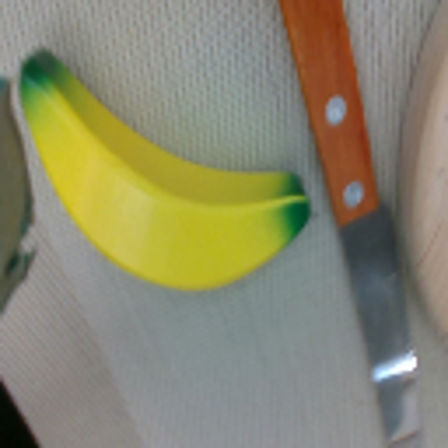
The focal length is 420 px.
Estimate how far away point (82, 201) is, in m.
0.120
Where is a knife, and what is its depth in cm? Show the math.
Position in the image: (344, 183)
Opposite edges: (337, 222), (388, 210)
Span in the image = √((388 − 337)² + (222 − 210)²) = 52 px
Real span ≈ 1.8 cm
Distance from the camera = focal length × real span ÷ span in the image = 420 × 1.8 ÷ 52 = 14.5 cm
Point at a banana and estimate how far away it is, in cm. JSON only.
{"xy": [162, 197], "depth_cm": 12.1}
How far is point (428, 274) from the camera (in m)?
0.148
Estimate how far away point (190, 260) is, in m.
0.125
